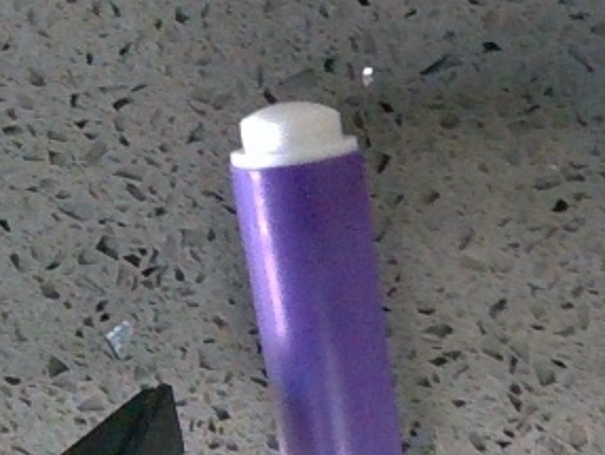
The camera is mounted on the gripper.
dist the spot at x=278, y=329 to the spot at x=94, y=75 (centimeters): 4
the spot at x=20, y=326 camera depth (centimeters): 12
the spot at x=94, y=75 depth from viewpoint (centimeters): 11
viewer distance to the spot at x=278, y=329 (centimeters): 10
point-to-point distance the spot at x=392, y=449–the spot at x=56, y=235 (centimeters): 5
